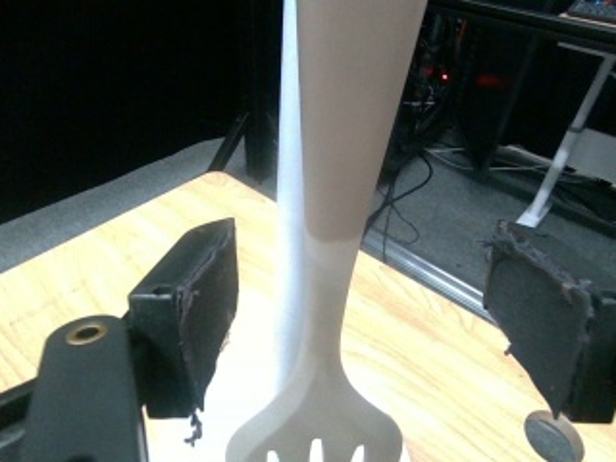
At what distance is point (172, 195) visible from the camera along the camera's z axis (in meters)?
0.611

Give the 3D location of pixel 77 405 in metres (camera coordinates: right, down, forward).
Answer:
(-0.030, 0.023, 0.054)

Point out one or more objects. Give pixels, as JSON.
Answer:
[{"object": "spatula", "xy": [337, 289]}]

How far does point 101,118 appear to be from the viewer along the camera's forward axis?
138.6 cm

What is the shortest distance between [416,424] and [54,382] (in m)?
0.366

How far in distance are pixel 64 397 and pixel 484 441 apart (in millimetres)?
387

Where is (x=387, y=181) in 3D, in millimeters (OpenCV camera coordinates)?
(338, -207, 1757)

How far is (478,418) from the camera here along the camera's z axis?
37.1 centimetres

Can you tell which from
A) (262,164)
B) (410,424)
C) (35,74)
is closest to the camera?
(410,424)

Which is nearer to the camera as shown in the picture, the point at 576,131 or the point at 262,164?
the point at 576,131

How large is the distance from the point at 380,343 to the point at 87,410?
39.9 cm

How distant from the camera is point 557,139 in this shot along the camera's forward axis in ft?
5.854

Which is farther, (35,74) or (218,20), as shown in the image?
(218,20)

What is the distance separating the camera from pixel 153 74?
1429mm

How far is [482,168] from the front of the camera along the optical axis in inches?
68.99

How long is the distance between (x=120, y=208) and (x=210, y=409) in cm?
137.2

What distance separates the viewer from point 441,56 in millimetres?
1803

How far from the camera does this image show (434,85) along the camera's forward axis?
183.1 cm
